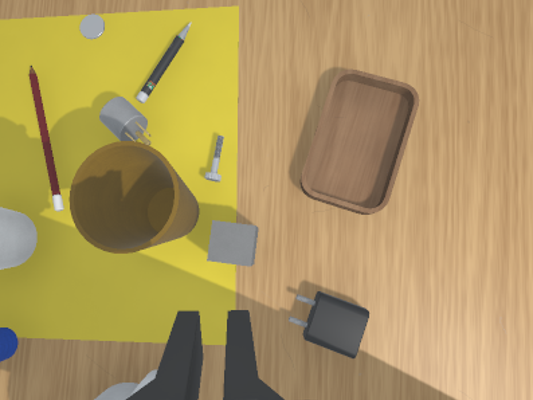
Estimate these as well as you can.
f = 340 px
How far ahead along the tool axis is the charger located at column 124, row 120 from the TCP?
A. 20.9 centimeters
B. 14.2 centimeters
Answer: A
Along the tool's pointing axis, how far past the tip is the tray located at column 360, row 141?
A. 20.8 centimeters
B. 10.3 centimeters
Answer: A
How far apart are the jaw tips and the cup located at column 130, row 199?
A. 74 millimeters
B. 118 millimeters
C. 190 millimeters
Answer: C
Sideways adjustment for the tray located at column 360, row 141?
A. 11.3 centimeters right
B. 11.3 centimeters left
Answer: A
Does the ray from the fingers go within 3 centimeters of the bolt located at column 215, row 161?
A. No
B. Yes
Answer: B
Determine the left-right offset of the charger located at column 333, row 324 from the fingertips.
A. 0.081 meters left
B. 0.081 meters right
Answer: B
